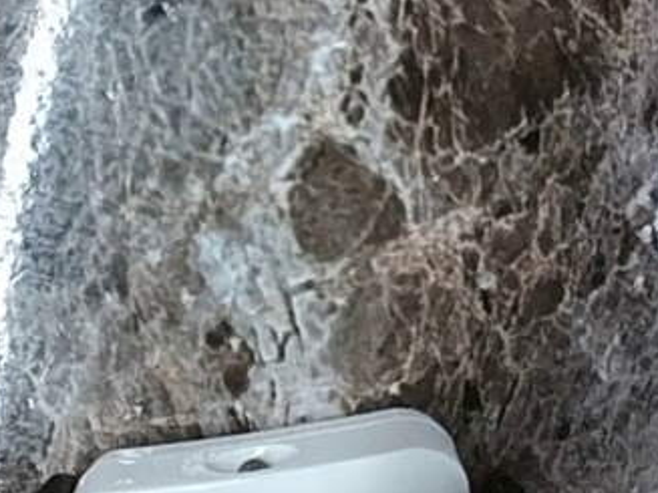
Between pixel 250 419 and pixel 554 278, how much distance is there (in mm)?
49

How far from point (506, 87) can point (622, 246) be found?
0.101 feet

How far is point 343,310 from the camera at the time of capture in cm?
9.8

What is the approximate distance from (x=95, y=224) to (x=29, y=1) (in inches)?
1.34

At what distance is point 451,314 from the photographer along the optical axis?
0.099 metres

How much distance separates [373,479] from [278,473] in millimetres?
12

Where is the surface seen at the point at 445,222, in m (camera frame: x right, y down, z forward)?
(0.017, -0.003, 0.097)

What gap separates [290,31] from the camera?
0.301 ft

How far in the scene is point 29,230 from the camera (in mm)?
93

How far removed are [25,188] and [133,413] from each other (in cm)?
3.7

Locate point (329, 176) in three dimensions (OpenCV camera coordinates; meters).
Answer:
(0.000, -0.010, 0.095)

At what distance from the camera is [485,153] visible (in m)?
0.096

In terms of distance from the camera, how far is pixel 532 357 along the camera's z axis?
0.101m

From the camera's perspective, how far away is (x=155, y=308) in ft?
0.314

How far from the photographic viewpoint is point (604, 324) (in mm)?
102

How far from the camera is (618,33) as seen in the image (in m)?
0.096

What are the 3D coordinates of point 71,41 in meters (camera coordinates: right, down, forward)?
(-0.036, -0.028, 0.089)

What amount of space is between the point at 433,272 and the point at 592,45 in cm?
4.2
